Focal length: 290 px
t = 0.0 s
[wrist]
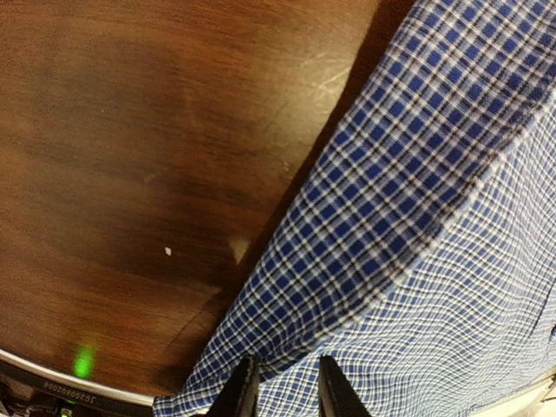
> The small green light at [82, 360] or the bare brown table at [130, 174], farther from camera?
the small green light
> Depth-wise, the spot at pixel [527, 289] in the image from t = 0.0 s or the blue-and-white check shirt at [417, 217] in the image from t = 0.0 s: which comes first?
the blue-and-white check shirt at [417, 217] in the image from t = 0.0 s
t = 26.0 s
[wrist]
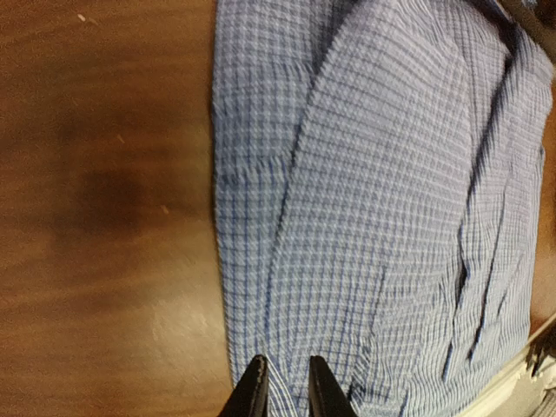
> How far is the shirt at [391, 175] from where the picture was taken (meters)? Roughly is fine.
0.19 m
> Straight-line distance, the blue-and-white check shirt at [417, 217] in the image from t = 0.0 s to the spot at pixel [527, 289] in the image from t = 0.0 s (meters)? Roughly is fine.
0.15 m
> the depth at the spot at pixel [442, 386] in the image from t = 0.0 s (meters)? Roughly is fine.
0.17 m
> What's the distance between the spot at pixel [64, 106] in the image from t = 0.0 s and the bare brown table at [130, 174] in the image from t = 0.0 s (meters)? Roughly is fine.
0.03 m
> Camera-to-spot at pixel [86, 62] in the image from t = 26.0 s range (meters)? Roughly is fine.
0.13 m
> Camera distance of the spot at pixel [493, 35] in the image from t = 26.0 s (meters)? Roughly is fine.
0.21 m
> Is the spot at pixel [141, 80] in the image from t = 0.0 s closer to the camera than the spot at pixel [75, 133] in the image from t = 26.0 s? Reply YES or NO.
YES
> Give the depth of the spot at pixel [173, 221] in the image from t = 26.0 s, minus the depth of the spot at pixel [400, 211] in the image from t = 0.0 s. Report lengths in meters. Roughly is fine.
0.08 m
